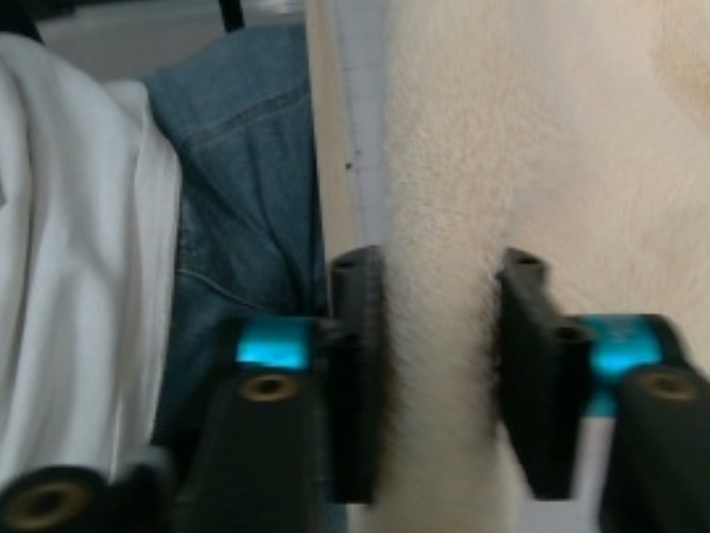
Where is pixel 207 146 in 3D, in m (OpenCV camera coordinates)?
(-0.087, -0.071, 0.342)

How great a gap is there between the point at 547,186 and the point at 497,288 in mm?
80

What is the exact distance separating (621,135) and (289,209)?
203mm

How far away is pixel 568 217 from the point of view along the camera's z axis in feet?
0.55

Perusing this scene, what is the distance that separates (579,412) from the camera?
0.08 metres

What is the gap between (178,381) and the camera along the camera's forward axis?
262 millimetres

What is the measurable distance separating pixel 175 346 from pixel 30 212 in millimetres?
82

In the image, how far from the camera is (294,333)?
8.1 centimetres

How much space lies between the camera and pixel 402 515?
0.09m

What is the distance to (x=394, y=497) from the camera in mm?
89

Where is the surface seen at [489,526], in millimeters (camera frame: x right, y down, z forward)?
(22, 43, 93)

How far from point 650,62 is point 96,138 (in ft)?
0.81

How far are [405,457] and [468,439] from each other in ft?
0.04

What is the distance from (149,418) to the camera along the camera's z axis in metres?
0.24

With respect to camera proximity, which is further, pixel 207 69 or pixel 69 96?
pixel 207 69

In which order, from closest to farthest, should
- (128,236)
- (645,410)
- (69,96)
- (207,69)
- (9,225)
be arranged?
(645,410) → (9,225) → (128,236) → (69,96) → (207,69)

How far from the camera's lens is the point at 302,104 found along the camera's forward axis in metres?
0.35

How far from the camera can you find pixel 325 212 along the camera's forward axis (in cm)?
21.5

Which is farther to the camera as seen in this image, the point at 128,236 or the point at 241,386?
the point at 128,236

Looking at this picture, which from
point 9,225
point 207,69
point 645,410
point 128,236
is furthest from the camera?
point 207,69

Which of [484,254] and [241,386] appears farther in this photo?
[484,254]

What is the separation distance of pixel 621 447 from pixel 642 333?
0.02 m

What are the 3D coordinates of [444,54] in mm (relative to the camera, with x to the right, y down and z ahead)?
(20, -47, 126)
